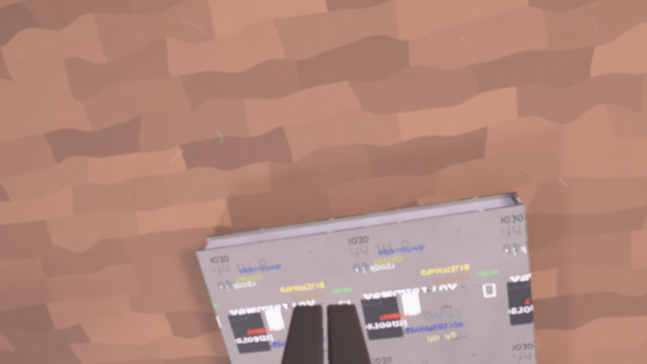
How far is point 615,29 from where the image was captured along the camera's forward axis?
186 mm

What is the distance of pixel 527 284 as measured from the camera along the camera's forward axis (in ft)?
0.689

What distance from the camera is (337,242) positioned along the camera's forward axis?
21.2 centimetres

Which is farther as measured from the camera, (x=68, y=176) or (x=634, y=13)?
(x=68, y=176)

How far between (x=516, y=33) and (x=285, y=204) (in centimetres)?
12.2

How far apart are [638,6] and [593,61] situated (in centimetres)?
2.4

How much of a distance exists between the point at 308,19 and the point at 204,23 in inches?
1.73

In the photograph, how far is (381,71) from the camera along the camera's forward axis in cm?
20.0

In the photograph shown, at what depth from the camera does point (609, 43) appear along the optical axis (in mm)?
188

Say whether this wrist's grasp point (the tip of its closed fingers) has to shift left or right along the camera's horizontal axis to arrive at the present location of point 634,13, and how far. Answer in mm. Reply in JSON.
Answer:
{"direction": "right", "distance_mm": 118}

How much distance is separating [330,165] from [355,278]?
52 millimetres

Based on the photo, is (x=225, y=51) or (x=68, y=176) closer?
(x=225, y=51)

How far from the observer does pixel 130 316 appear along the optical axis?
0.256 meters

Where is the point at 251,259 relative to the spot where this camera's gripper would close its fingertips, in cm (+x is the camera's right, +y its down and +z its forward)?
(-3.3, 0.5, 12.1)

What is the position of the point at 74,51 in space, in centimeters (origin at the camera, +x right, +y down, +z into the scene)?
(-10.9, -5.7, 21.0)

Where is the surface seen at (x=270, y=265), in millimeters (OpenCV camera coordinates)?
(-24, 38, 220)

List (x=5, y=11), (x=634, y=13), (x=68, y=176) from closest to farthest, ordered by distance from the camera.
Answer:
(x=634, y=13)
(x=5, y=11)
(x=68, y=176)

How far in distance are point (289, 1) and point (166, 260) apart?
138 mm

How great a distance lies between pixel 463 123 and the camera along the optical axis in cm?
20.4

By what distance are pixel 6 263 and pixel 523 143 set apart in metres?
0.262

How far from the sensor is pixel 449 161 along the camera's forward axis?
8.28 inches

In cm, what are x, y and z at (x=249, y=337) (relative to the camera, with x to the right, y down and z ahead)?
(-3.6, 7.6, 23.4)

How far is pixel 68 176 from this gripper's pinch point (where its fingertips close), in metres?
0.184

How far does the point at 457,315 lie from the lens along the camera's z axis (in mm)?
219

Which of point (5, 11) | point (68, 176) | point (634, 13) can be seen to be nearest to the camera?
point (634, 13)
